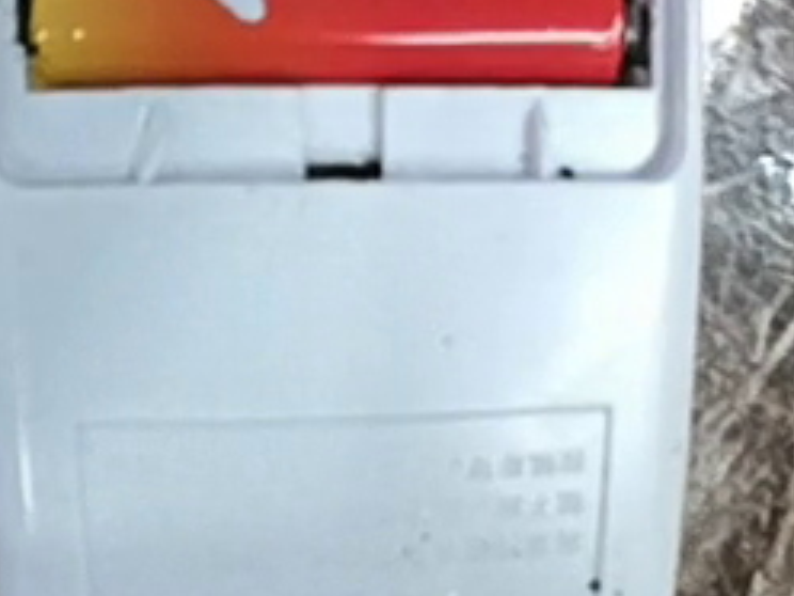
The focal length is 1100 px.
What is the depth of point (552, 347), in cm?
7.4
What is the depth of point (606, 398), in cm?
7.5
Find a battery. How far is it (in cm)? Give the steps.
Pixel: (168, 17)
Endpoints: (27, 21), (625, 17)
Apparent size = √((625 − 27)² + (21 − 17)²) = 598 px
Actual size ≈ 4.2 cm
Distance = focal length × actual size ÷ apparent size = 1100 × 4.2 ÷ 598 = 7.7 cm
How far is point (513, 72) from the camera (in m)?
0.07
